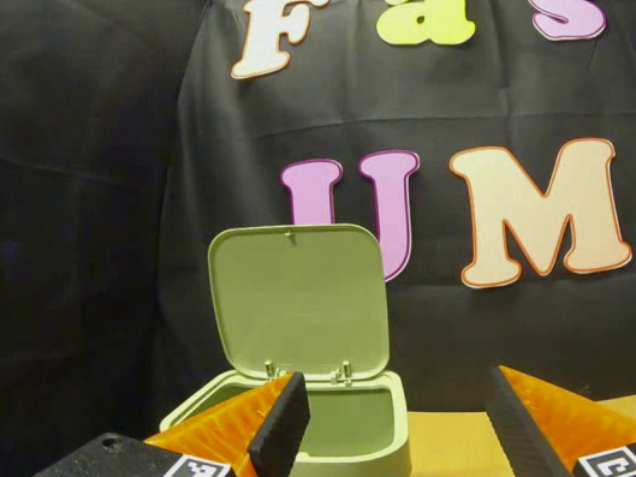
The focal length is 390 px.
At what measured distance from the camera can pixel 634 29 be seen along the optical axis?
50.5cm

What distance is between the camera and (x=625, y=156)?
21.43 inches

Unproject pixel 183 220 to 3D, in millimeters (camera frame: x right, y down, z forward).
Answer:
(-346, -45, 940)

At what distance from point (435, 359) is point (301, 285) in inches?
18.28

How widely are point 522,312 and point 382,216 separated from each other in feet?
1.141

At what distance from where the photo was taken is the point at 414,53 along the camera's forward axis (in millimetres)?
717

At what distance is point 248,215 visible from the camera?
88.8 cm

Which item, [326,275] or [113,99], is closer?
[326,275]

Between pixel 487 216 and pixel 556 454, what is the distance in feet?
2.142

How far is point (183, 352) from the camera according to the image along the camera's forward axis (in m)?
0.944

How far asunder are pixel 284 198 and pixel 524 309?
56.4 cm

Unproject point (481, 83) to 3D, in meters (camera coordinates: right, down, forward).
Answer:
(0.321, -0.356, 0.665)

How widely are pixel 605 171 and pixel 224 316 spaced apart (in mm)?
699

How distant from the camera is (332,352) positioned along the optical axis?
1.353 ft

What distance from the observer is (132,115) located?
0.768m

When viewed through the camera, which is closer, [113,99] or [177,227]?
[113,99]

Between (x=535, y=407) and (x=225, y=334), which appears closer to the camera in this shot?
(x=535, y=407)

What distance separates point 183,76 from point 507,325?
1038 mm

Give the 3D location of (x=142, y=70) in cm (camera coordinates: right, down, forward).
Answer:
(-44.0, -42.7, 76.5)

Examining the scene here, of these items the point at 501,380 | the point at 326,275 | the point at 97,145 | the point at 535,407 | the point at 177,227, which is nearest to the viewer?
the point at 535,407

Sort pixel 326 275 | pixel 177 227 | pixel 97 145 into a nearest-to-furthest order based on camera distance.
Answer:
pixel 326 275
pixel 97 145
pixel 177 227

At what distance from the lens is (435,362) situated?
2.370 feet

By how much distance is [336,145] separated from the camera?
0.782m
